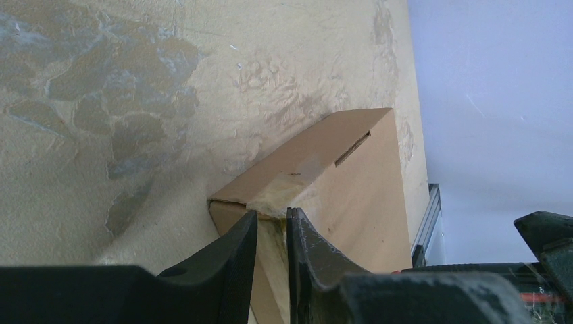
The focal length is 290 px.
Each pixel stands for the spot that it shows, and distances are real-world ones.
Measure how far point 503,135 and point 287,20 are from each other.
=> About 21.7 inches
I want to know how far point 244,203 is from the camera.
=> About 6.5 inches
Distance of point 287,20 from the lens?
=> About 9.8 inches
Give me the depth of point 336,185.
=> About 7.5 inches
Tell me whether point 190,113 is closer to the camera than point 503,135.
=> Yes
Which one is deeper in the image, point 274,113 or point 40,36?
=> Point 274,113
